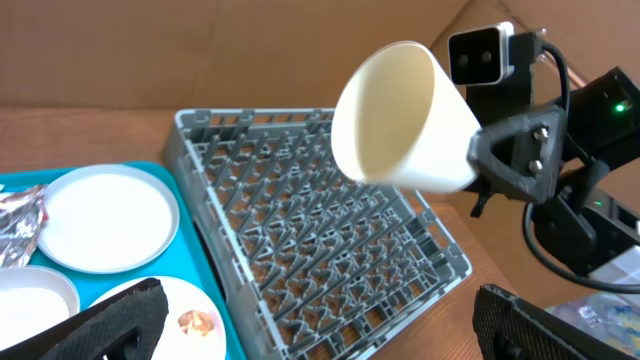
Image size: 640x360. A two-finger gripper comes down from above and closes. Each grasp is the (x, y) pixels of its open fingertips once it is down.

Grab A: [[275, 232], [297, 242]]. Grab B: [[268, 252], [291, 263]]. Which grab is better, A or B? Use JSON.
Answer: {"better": "A", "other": "misses"}

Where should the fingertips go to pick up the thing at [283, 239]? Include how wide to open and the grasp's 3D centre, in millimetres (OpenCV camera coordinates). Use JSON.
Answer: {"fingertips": [[274, 234], [295, 240]], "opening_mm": 41, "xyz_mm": [-64, 101, 587]}

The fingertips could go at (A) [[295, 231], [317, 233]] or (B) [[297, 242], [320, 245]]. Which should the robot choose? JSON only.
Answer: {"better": "A", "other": "misses"}

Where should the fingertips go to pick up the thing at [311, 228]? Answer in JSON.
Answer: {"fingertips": [[295, 230], [316, 230]]}

